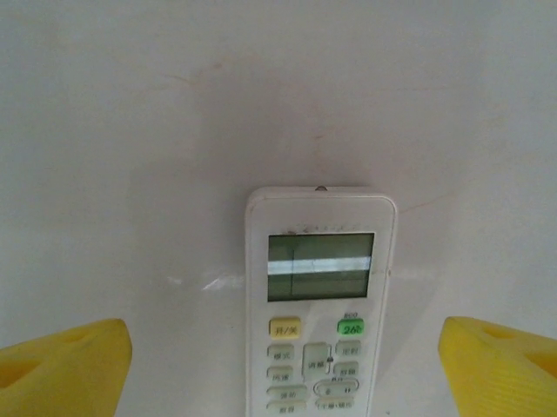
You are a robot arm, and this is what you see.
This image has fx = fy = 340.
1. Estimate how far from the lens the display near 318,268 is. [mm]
123 mm.
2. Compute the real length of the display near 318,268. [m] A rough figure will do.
0.04 m.
